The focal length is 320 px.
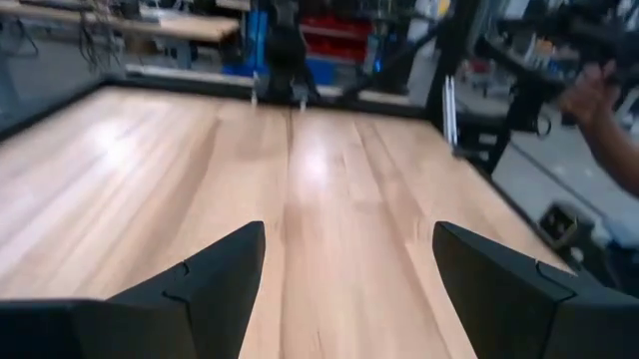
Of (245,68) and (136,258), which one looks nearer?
(136,258)

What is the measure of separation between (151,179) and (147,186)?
19 millimetres

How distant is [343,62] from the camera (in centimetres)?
394.5

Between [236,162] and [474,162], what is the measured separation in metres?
0.426

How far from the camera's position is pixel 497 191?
0.513m

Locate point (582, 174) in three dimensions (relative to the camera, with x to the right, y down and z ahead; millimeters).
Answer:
(2118, -69, 2602)

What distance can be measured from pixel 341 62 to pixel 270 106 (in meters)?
3.499

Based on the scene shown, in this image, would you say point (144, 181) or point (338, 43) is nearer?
point (144, 181)

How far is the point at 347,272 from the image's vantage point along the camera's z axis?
32.2cm

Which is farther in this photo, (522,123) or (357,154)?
(522,123)

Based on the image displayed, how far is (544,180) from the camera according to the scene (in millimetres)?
2439

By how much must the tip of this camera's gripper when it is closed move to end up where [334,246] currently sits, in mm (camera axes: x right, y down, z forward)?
(4, 51, 242)

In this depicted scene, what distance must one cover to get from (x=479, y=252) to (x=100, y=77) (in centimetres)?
82.0

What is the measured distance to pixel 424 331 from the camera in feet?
0.904

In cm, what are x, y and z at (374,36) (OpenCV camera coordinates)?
(62.4, -173.3, 381.6)

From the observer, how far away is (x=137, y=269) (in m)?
0.291

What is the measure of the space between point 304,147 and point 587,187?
2.750 meters

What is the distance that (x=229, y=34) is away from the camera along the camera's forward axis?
2083 millimetres

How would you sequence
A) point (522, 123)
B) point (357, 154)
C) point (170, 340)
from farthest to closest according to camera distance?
point (522, 123)
point (357, 154)
point (170, 340)

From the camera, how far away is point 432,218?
0.423 m

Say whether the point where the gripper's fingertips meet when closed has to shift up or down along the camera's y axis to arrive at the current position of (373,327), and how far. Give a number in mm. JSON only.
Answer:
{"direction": "down", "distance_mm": 104}

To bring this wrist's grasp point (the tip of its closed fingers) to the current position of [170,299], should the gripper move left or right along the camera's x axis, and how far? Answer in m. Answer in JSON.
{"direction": "left", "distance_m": 0.038}

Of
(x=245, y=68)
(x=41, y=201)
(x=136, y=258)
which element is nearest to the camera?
(x=136, y=258)

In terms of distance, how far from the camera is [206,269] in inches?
2.82

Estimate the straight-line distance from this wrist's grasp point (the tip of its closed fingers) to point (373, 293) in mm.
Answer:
215

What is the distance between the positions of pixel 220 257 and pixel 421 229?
0.357 metres

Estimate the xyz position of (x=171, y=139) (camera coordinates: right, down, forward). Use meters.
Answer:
(-0.244, -0.070, 0.519)
